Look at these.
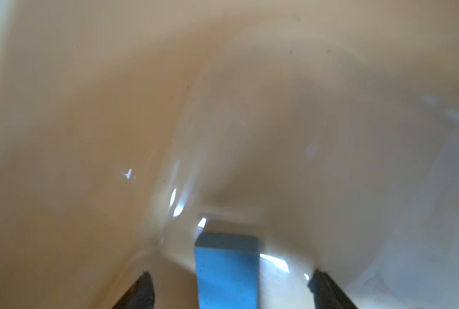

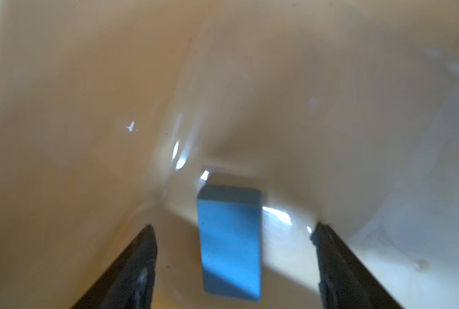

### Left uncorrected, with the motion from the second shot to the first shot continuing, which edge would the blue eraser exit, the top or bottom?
bottom

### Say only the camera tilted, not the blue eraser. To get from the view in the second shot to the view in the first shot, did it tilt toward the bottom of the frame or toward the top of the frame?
toward the top of the frame

